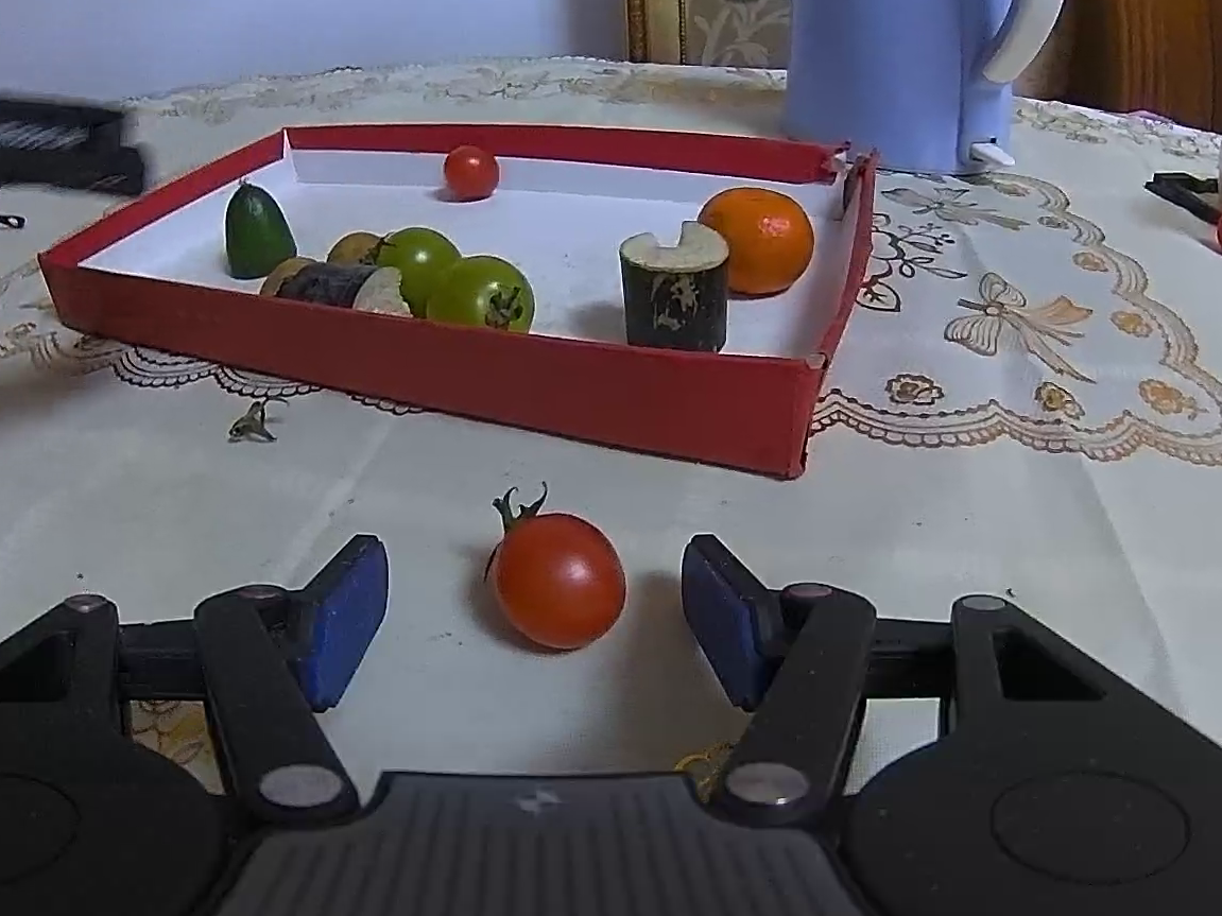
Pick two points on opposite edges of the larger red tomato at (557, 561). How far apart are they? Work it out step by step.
Actual span ≈ 2.3 cm
Opposite edges: (497, 599), (603, 533)
Span in the image = √((603 - 497)² + (599 - 533)²) = 125 px
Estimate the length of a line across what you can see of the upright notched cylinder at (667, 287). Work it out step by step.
Actual span ≈ 3.3 cm
Opposite edges: (622, 287), (727, 287)
Span in the image = 727 - 622 = 105 px
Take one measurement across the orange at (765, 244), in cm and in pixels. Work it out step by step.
Actual span ≈ 4.1 cm
Opposite edges: (742, 187), (785, 292)
Span in the image = √((785 - 742)² + (292 - 187)²) = 113 px
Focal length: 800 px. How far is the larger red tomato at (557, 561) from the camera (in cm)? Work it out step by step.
Depth = focal length · actual span / span in the image = 800 · 2.3 / 125 = 14.7 cm
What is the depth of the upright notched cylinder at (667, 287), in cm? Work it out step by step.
Depth = focal length · actual span / span in the image = 800 · 3.3 / 105 = 25.1 cm
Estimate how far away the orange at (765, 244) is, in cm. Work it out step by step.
Depth = focal length · actual span / span in the image = 800 · 4.1 / 113 = 29.0 cm
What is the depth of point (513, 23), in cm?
100.3
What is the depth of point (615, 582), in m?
0.144
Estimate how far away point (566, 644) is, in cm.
14.7
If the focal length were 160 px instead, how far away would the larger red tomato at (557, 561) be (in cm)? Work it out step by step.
Depth = focal length · actual span / span in the image = 160 · 2.3 / 125 = 2.9 cm
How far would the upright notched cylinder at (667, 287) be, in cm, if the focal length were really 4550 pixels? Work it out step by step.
Depth = focal length · actual span / span in the image = 4550 · 3.3 / 105 = 143.0 cm
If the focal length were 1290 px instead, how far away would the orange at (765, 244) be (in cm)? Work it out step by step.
Depth = focal length · actual span / span in the image = 1290 · 4.1 / 113 = 46.8 cm
